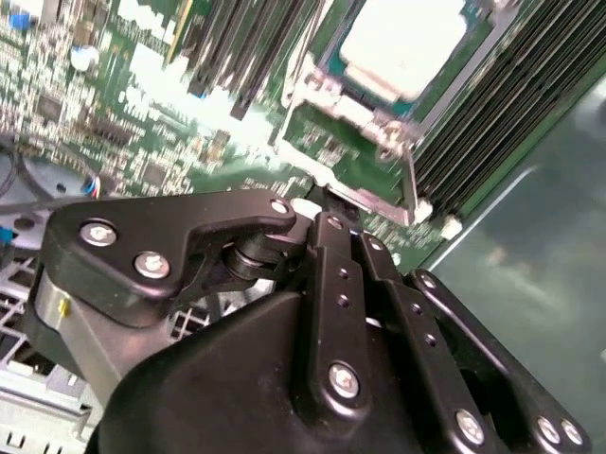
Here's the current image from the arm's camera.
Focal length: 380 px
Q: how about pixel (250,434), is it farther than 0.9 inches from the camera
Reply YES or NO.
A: YES
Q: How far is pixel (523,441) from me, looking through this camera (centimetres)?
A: 8.0 centimetres
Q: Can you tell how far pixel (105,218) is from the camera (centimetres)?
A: 7.8 centimetres
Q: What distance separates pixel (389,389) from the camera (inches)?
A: 3.1 inches
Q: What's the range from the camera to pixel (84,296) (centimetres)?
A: 7.1 centimetres
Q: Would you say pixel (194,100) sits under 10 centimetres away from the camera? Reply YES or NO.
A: NO
